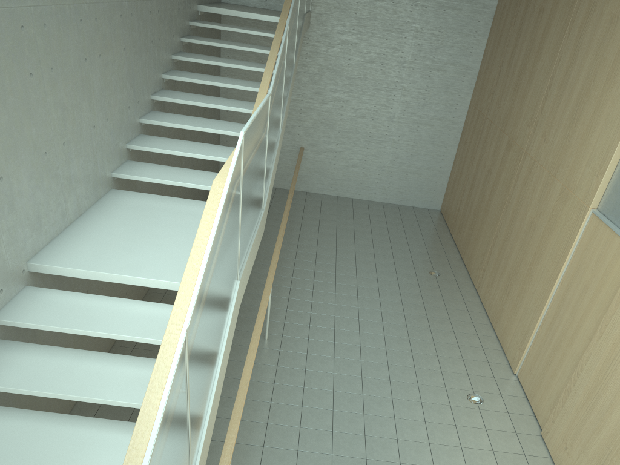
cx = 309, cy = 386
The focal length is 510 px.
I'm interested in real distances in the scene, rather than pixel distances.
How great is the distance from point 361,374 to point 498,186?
3949 mm

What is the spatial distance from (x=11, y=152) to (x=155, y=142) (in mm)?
2448

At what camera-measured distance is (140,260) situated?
4007 mm

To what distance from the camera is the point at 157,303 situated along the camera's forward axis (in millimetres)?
3824

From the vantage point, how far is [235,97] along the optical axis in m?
9.80

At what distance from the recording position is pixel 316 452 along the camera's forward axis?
189 inches

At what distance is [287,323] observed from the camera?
21.6ft

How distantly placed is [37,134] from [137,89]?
230 centimetres

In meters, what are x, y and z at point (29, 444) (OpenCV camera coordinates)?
(-1.64, 0.34, 3.01)

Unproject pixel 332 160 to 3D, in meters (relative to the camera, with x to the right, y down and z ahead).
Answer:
(0.45, -4.57, 10.41)

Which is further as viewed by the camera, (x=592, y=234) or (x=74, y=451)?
(x=592, y=234)

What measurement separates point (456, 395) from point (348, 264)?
10.9ft

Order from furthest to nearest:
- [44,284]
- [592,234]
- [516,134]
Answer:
[516,134], [592,234], [44,284]

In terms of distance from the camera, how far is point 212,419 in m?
3.27

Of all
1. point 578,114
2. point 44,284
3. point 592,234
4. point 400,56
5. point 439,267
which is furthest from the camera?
point 400,56

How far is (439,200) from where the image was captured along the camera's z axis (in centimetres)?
1078

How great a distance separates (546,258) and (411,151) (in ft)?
18.2

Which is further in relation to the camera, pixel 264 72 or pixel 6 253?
pixel 264 72

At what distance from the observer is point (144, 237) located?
14.3 ft

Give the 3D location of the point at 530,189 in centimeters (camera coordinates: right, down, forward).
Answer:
(276, -248, 646)

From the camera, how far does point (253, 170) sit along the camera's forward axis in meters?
3.95

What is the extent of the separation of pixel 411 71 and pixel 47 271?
8360 mm

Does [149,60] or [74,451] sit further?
[149,60]
